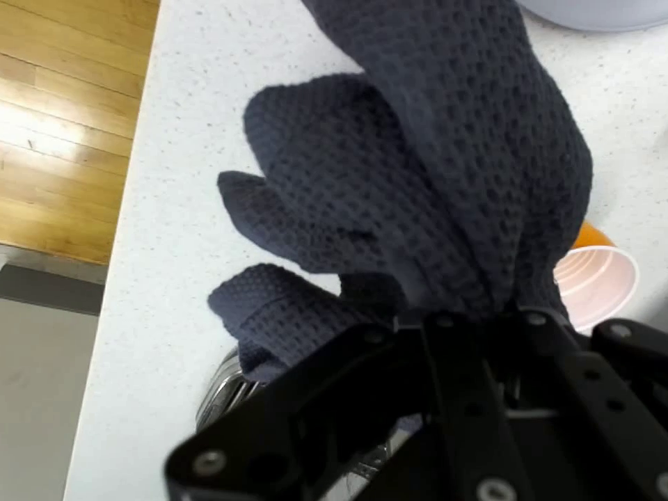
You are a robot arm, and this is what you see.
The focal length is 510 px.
The range from the camera to the cloth @ (421, 168) is 0.13 meters.
From the lens, pixel (154, 149) is about 0.39 meters away.
The range from the camera to pixel (406, 28) is 0.12 meters.
Pixel (537, 466) sits 0.08 meters from the camera.
